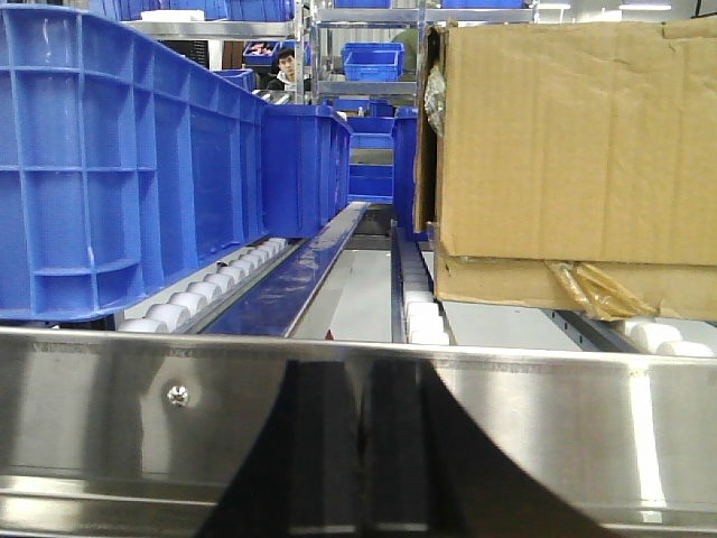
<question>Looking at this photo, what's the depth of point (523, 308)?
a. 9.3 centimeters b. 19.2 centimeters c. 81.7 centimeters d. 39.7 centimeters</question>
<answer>d</answer>
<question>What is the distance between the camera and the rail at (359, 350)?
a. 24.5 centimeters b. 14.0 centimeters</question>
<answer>a</answer>
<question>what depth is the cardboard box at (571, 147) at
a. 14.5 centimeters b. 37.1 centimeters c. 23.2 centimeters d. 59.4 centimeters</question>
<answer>b</answer>
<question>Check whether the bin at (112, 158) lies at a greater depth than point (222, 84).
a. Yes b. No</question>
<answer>b</answer>
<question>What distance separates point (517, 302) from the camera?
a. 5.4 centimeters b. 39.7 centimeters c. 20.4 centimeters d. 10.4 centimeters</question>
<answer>b</answer>
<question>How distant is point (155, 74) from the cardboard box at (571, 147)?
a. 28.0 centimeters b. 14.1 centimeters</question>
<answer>a</answer>
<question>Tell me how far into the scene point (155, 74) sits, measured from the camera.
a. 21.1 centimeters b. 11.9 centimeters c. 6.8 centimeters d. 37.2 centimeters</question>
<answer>d</answer>
